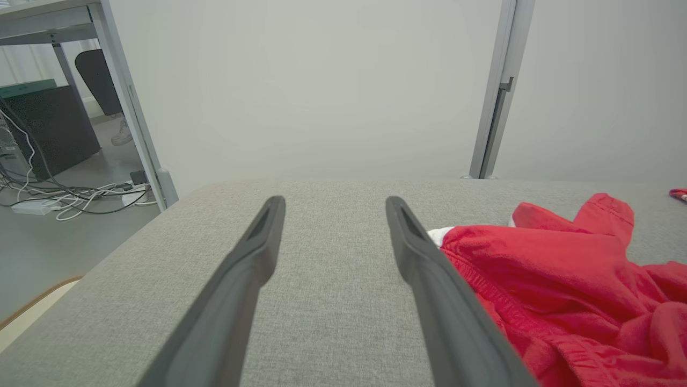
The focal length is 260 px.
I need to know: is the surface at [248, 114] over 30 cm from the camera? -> Yes
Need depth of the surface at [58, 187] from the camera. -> About 129.3 cm
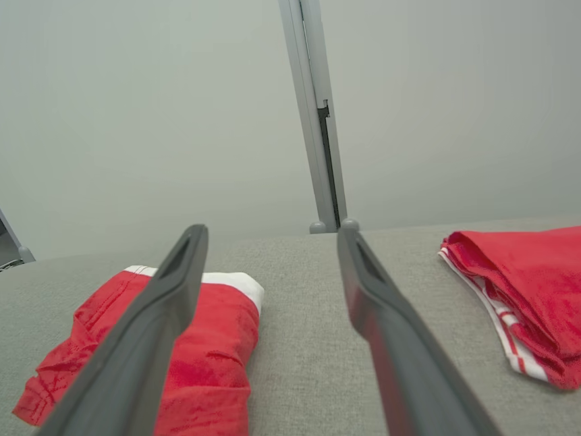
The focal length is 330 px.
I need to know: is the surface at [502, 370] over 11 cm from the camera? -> Yes
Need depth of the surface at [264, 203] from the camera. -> About 76.0 cm
